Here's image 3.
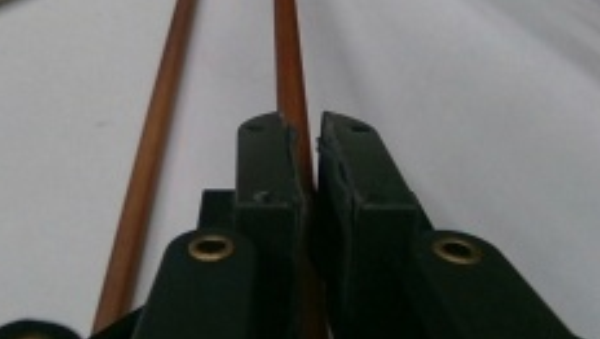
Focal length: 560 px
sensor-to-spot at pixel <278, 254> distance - 69 mm
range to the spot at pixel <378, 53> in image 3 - 183 mm
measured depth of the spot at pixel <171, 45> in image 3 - 185 mm
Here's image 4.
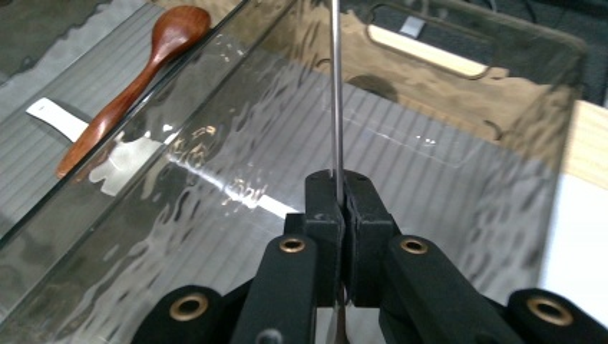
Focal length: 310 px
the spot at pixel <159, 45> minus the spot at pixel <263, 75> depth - 61 mm
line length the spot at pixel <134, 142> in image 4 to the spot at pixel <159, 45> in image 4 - 133 mm
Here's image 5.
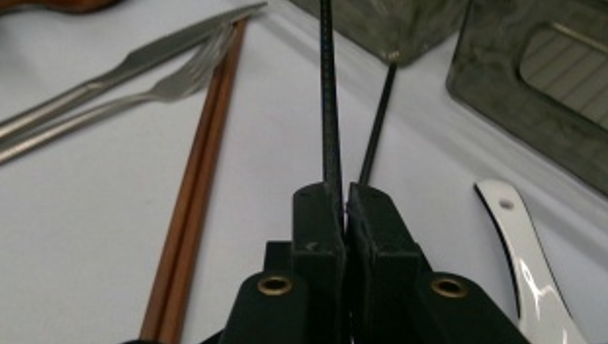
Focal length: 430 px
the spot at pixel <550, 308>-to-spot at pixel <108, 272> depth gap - 29 mm
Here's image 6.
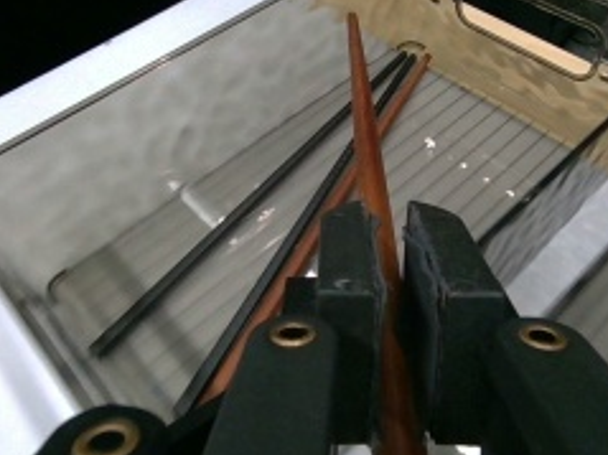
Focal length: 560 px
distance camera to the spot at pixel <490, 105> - 303 mm
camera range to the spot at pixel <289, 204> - 275 mm
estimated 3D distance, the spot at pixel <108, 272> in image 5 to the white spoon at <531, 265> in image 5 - 179 mm
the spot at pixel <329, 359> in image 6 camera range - 64 mm
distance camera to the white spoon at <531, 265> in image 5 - 167 mm
